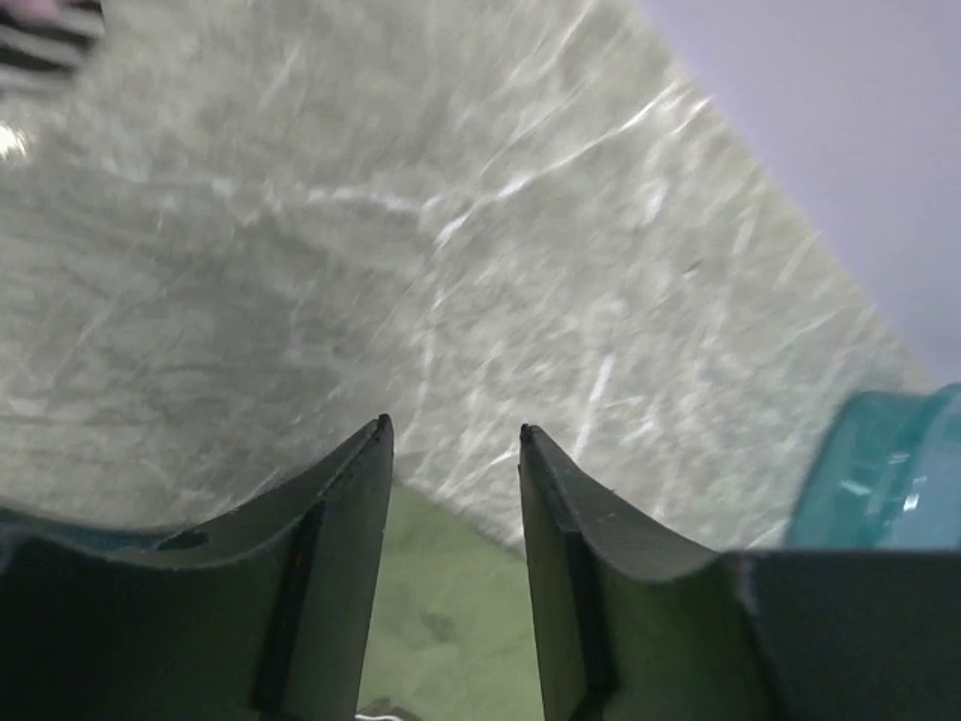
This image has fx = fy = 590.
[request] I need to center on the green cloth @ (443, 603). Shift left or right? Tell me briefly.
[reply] Looks like left.
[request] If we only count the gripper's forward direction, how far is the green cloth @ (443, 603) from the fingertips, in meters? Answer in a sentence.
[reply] That'd be 0.025 metres.
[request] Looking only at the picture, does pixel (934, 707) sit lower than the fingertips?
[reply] Yes.
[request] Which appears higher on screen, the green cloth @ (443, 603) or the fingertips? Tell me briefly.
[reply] The fingertips are higher in the photo.
